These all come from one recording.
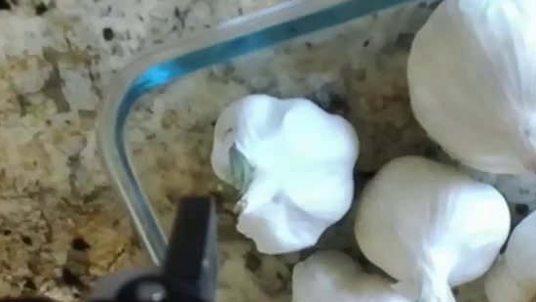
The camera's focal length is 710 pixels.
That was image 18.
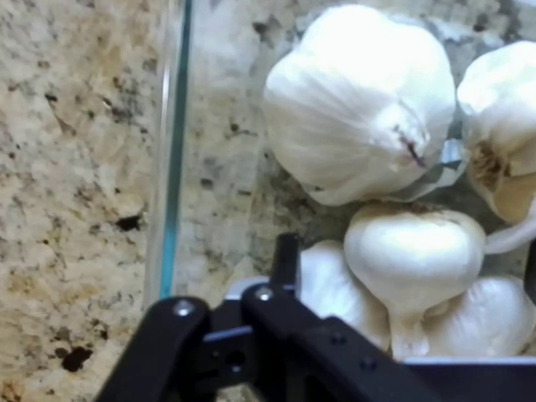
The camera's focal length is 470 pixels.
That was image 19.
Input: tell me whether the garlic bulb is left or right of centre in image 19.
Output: Right
